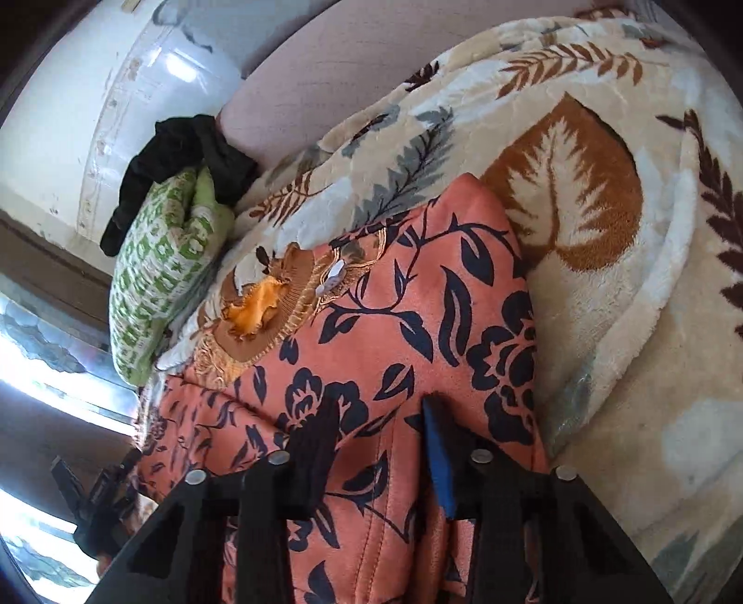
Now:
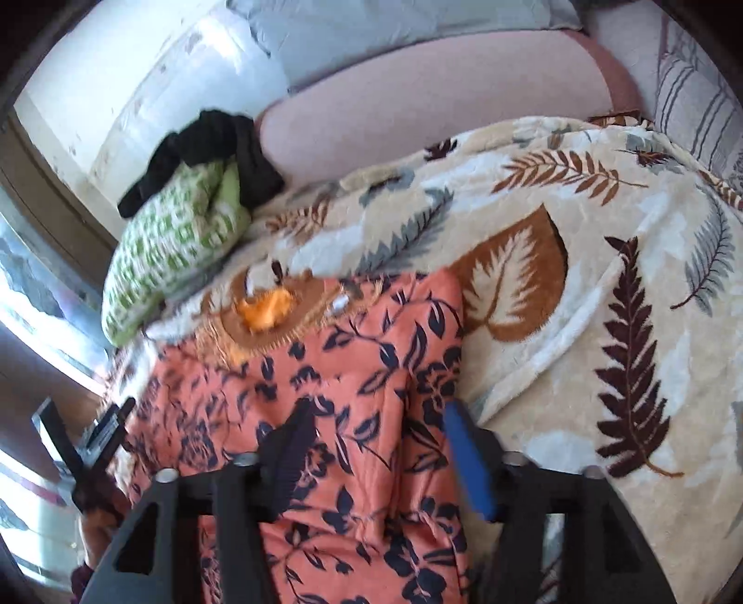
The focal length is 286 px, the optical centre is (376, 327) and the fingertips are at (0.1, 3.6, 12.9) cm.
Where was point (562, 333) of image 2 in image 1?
[672, 240]
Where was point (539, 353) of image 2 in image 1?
[650, 278]
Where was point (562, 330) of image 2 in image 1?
[667, 237]
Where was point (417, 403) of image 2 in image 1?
[474, 408]
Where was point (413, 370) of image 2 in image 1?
[458, 348]
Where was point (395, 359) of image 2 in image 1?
[426, 335]
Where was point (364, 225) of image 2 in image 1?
[353, 174]
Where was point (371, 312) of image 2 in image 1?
[376, 271]
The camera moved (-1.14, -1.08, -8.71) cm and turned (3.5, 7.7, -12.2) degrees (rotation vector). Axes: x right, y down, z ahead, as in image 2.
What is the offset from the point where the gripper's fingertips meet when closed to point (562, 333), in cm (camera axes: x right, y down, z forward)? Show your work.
Match in image 1: (672, 240)
Lens distortion: too large to triangulate
Depth by eye ~ 17.3 cm
Right of the camera ~ 13.3 cm
Down from the camera ~ 0.4 cm
Offset = (right, down, depth) - fingertips = (13.3, 0.4, 17.3) - (0.1, 3.6, 12.9) = (13.2, -3.2, 4.4) cm
Between the fingers? no
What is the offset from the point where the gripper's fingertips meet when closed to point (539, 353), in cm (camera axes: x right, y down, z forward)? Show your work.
Match in image 1: (650, 278)
Lens distortion: too large to triangulate
Depth by eye ~ 17.6 cm
Right of the camera ~ 11.3 cm
Down from the camera ~ 1.8 cm
Offset = (right, down, depth) - fingertips = (11.3, 1.8, 17.6) - (0.1, 3.6, 12.9) = (11.2, -1.8, 4.7) cm
Between the fingers? no
